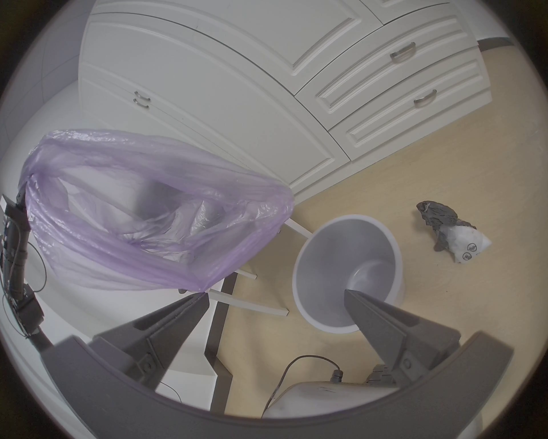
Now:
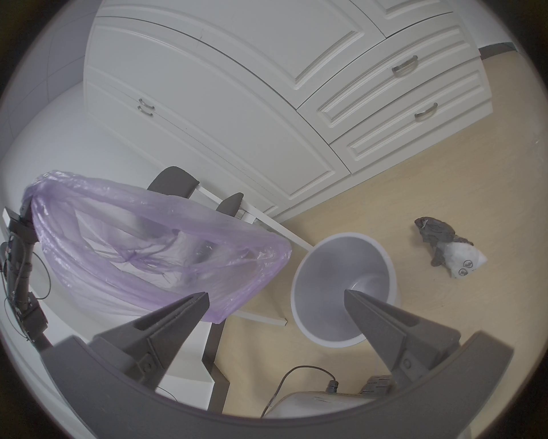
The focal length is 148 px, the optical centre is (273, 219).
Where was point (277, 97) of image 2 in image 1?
[274, 83]
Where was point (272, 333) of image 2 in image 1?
[274, 323]
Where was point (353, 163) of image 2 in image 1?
[352, 150]
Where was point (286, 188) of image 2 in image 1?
[285, 177]
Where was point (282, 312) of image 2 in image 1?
[284, 303]
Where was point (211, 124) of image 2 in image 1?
[208, 113]
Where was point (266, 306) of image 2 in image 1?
[268, 296]
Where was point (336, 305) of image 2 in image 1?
[339, 292]
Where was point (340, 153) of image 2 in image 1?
[339, 140]
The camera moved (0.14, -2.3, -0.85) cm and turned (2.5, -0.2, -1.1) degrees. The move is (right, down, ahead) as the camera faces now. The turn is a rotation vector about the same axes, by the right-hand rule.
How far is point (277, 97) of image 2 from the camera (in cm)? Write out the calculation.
In image 1: (274, 83)
Lens distortion: too large to triangulate
Depth ≈ 42.2 cm
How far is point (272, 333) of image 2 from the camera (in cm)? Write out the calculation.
In image 1: (274, 323)
Lens distortion: too large to triangulate
Depth ≈ 57.4 cm
